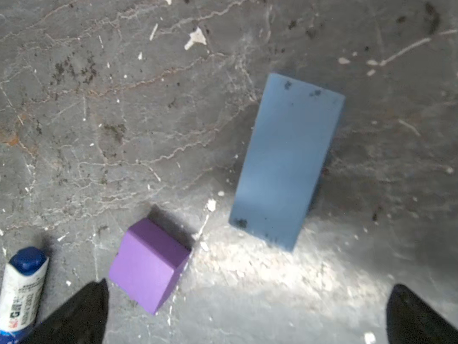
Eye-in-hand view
Query: The purple cube right of the gripper? Write 1 for yes and 0 for no.
Result: 0
Query: tool tip to the light-blue block, in tool frame
Answer in centimeters. Number only. Count right and down and forward as positive.
Result: (1.5, -3.0, 3.0)
Query: How far ahead of the fingertips, along the gripper's axis, is the purple cube? Answer in centimeters. Number only.
Result: 3.1
